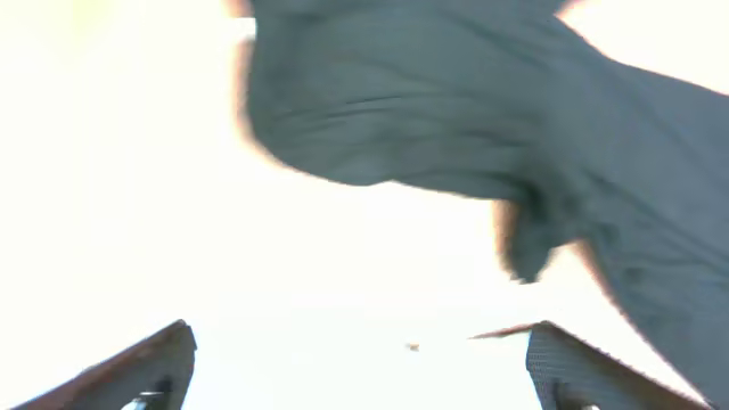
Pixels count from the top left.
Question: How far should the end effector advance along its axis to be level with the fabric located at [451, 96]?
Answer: 26.7 cm

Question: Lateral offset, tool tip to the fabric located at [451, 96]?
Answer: Right: 7.9 cm

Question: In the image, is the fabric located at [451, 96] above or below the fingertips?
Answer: Above

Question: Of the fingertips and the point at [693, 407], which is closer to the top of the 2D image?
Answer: The fingertips

